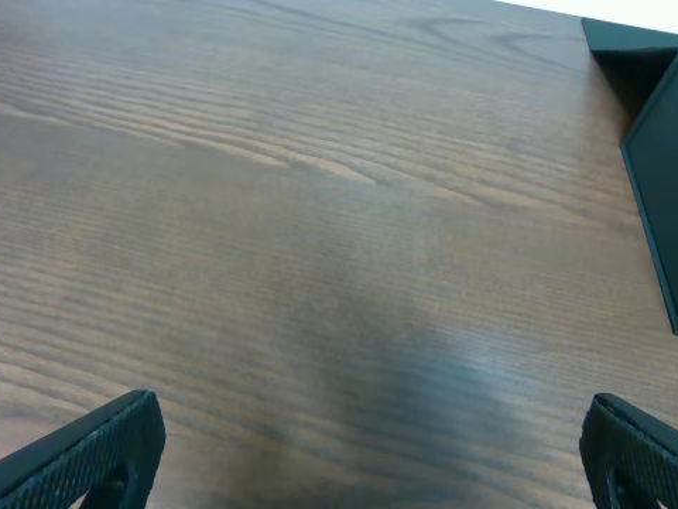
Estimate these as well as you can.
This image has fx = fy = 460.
1. How much distance separates the camera from the spot at (658, 209)? Measure in mm.
Around 288 millimeters
2. Camera-to-spot at (369, 108) range? Measure in mm.
Around 365 millimeters
3. How far back from the lens is the spot at (417, 23)? Measure in mm.
Around 463 millimeters
4. Okay, the spot at (415, 75) versus the spot at (270, 379): which one's closer to the camera?
The spot at (270, 379)
